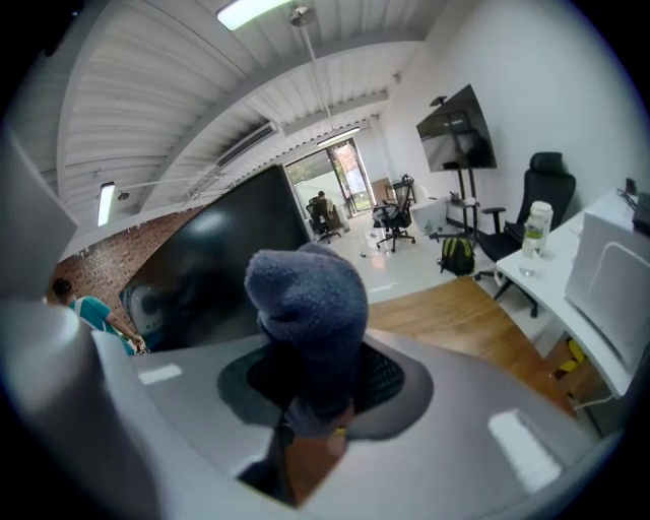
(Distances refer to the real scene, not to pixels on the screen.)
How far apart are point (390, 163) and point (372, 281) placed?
3.77 meters

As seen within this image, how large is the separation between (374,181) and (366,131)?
155.0cm

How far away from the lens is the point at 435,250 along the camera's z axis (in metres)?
1.78

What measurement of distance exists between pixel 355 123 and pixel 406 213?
3.64 metres

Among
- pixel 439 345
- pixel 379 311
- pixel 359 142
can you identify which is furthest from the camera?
pixel 359 142

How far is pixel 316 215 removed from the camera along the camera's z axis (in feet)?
11.30

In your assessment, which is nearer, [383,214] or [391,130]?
[383,214]

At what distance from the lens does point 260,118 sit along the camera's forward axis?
6.630 ft

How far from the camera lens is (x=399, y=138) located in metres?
2.77

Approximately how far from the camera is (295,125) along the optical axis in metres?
2.70

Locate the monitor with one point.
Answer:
[207,269]

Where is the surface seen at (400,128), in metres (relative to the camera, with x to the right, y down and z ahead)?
(1.573, -2.653, 2.524)

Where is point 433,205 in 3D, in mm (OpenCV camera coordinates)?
(1706, -762, 2103)

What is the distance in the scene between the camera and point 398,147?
9.871 feet

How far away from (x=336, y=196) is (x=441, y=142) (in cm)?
385.1

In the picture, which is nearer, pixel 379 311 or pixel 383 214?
pixel 379 311

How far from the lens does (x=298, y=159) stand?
4565mm

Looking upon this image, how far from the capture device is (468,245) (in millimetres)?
1100

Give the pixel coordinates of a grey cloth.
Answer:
[310,295]
